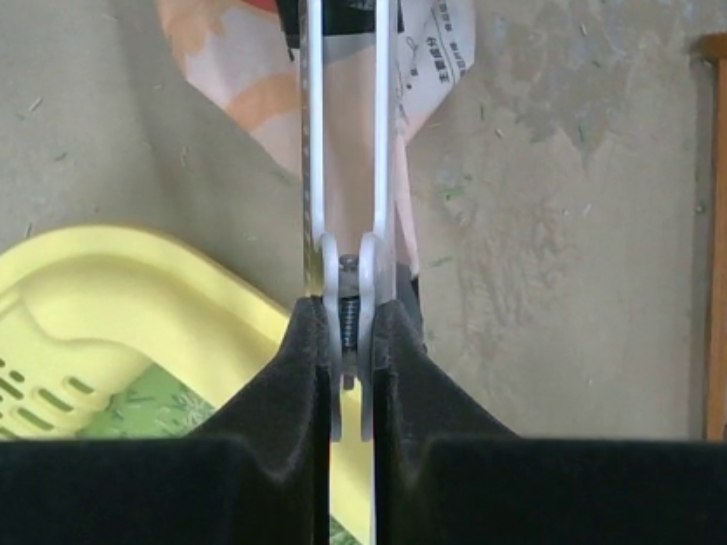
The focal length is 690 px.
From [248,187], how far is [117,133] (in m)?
0.07

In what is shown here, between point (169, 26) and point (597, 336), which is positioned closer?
point (169, 26)

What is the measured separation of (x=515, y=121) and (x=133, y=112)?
194 mm

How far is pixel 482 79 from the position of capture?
34.7 centimetres

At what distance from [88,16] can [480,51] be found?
192mm

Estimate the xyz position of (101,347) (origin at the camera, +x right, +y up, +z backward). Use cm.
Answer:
(-10.2, -2.9, -26.7)

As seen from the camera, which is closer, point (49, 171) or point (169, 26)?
point (169, 26)

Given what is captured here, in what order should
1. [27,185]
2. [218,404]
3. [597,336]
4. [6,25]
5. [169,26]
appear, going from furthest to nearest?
1. [597,336]
2. [27,185]
3. [6,25]
4. [218,404]
5. [169,26]

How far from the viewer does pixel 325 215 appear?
0.475 ft

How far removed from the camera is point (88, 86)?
326 millimetres

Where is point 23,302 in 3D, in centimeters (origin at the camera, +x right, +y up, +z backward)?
(-12.9, -1.1, -25.9)

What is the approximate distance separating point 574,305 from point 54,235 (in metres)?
0.27

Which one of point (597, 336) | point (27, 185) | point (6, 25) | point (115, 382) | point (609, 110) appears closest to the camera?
point (115, 382)

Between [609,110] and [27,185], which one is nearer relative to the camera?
[27,185]

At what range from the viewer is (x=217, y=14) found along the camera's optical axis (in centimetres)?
22.4

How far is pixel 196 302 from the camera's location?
0.27 meters

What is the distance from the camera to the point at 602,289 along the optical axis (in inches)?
15.31

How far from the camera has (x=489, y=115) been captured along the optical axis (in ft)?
1.16

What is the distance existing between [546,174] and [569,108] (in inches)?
1.43

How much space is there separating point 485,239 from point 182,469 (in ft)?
1.14

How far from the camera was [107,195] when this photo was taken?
1.124ft

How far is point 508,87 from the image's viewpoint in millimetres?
349

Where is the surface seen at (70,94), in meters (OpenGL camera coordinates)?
(-0.142, 0.086, -0.326)
